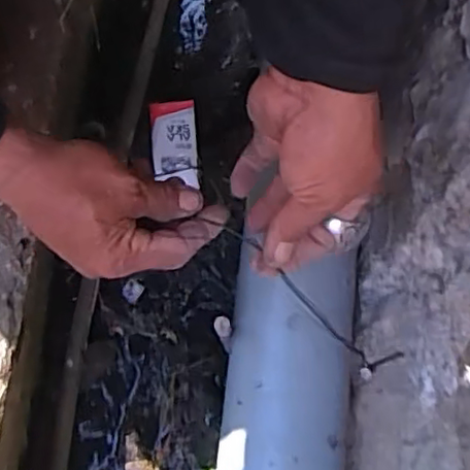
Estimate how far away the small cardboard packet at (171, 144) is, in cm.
74.9
